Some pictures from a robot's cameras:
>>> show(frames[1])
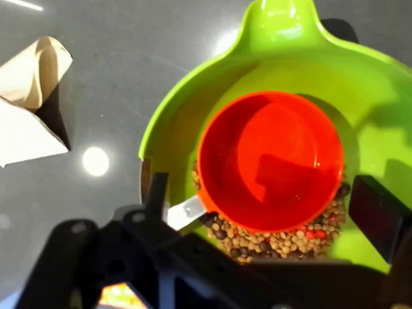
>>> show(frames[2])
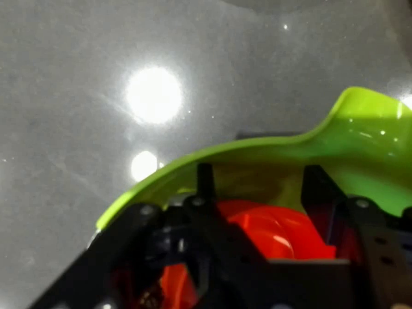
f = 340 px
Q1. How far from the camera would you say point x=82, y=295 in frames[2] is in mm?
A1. 81 mm

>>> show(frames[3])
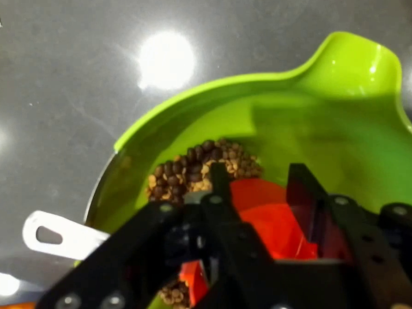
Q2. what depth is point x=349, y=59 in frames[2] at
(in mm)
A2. 208 mm

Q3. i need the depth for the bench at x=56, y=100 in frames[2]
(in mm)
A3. 219 mm

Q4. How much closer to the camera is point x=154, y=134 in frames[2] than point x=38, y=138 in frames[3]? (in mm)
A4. 36 mm

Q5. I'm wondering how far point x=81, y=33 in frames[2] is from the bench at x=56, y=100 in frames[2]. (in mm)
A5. 46 mm

